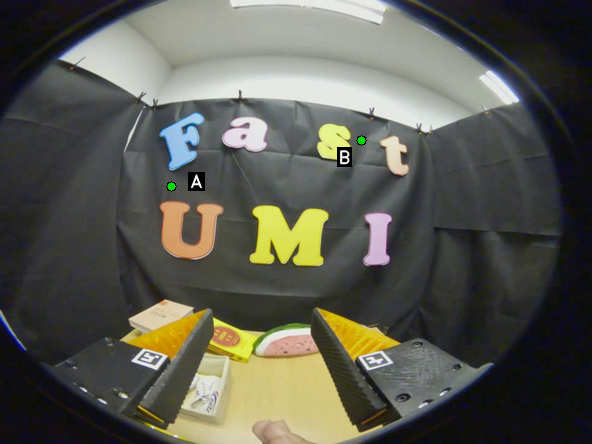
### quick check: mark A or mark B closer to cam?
mark A

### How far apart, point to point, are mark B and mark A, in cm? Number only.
109.6

